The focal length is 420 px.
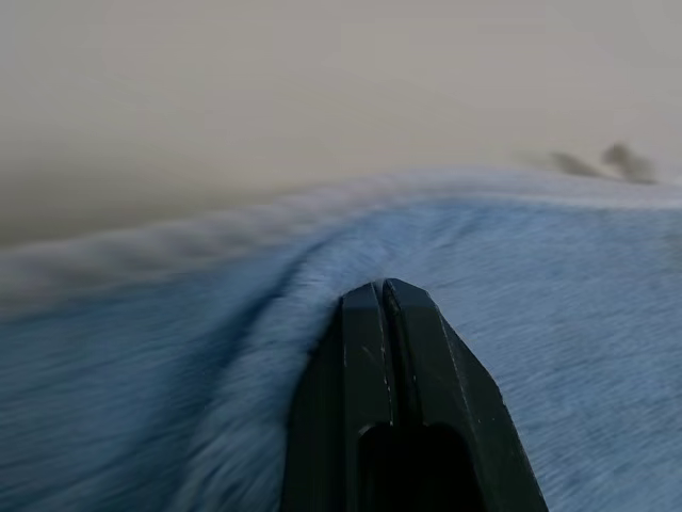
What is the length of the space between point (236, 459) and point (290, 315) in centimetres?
2.5

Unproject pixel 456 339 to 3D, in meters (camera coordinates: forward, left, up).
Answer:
(0.072, -0.020, -0.014)

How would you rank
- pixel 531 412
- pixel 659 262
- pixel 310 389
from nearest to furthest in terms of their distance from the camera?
pixel 310 389 → pixel 531 412 → pixel 659 262

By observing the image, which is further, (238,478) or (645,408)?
(645,408)

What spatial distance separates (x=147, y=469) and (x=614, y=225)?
5.48 inches

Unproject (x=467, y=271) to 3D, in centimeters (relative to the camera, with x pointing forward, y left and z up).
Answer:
(10.3, -3.1, -0.3)

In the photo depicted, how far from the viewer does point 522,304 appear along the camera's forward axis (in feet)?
0.35

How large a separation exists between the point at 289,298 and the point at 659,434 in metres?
0.09

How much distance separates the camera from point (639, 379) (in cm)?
10.5

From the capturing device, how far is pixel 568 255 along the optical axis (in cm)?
11.8

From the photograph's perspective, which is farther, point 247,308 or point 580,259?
point 580,259

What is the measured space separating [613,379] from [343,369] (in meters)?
0.08

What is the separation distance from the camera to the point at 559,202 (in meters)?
0.12

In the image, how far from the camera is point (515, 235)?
0.11 meters

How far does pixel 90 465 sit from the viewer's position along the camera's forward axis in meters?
0.06

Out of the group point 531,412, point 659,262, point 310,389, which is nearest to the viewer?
point 310,389

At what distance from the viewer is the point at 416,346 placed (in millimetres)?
66

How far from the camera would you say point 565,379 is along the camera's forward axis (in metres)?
0.10

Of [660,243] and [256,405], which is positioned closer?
[256,405]

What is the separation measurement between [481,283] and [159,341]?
0.242 feet

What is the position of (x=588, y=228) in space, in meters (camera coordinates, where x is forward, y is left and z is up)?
(0.125, -0.075, 0.009)

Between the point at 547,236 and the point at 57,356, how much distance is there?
4.64 inches

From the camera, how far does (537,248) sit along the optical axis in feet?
0.38
